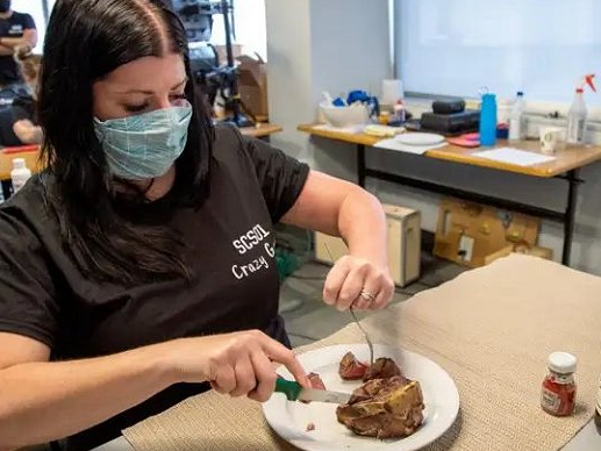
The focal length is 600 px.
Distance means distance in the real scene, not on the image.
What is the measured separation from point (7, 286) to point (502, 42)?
2.87 m

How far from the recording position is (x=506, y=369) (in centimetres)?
94

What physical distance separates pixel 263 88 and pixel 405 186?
1.09m

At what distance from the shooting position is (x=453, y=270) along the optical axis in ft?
10.9

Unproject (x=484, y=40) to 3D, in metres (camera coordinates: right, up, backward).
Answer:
(0.99, 1.00, -3.18)

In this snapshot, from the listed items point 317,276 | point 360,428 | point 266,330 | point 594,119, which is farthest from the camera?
point 317,276

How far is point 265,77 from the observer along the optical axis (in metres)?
3.77

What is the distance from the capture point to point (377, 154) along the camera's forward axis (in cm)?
380

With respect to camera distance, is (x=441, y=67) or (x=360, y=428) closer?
(x=360, y=428)

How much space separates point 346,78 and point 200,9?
924 millimetres

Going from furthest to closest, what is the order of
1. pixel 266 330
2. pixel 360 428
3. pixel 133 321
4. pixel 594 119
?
1. pixel 594 119
2. pixel 266 330
3. pixel 133 321
4. pixel 360 428

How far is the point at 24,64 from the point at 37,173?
97.5 inches

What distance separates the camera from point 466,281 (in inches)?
49.0

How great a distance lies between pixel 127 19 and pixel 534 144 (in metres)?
2.35

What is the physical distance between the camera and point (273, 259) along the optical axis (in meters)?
1.16

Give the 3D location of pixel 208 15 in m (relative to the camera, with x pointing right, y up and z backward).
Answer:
(-0.52, 1.19, -3.40)

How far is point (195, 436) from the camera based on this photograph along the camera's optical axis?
32.0 inches

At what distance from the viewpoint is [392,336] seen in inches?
41.5

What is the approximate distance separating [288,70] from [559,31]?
1497 millimetres

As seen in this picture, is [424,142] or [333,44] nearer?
[424,142]

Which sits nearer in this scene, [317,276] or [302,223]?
[302,223]

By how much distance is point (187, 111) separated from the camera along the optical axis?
1070mm

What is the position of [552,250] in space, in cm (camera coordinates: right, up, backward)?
(131, -13, -304)
